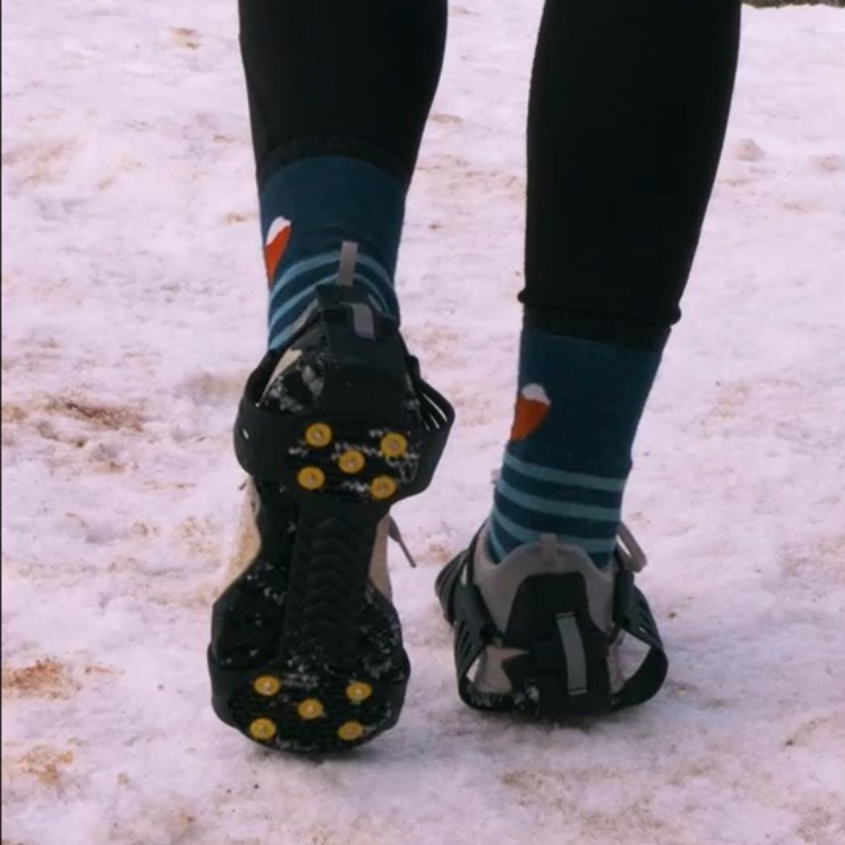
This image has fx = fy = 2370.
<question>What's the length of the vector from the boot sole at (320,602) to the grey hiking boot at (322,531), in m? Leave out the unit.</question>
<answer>0.05</answer>
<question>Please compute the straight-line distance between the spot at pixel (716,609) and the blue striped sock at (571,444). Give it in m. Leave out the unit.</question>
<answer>0.27</answer>
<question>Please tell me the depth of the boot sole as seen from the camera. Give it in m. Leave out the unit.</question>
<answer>1.27</answer>
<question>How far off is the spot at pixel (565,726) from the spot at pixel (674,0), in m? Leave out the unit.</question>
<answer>0.44</answer>
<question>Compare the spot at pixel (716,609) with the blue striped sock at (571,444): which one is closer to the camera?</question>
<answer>blue striped sock at (571,444)</answer>
